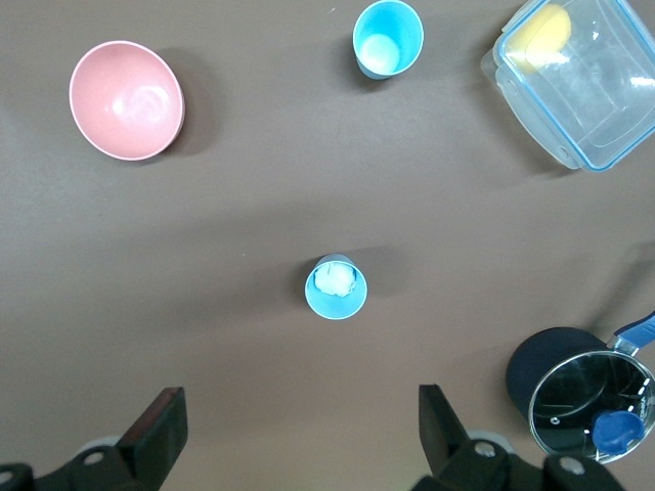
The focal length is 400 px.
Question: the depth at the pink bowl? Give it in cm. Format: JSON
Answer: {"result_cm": 50.9}

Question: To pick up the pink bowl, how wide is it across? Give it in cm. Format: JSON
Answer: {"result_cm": 13.1}

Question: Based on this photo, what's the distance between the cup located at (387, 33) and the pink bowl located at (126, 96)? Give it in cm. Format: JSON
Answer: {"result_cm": 34.4}

